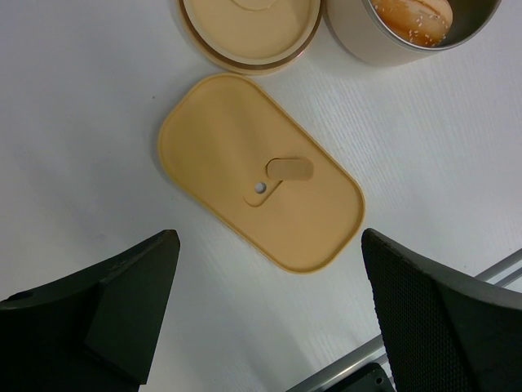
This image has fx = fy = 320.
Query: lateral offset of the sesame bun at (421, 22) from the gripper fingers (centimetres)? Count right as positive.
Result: 10.7
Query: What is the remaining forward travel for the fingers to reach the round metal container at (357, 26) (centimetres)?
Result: 16.2
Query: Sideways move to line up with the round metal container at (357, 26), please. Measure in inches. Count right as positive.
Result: 2.6
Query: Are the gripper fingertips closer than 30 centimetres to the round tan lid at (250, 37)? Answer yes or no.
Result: Yes
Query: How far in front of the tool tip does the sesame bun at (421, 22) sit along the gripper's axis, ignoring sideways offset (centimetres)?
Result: 15.5
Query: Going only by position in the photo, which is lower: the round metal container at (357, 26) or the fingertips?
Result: The fingertips
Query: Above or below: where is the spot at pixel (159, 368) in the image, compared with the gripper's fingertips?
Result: Below
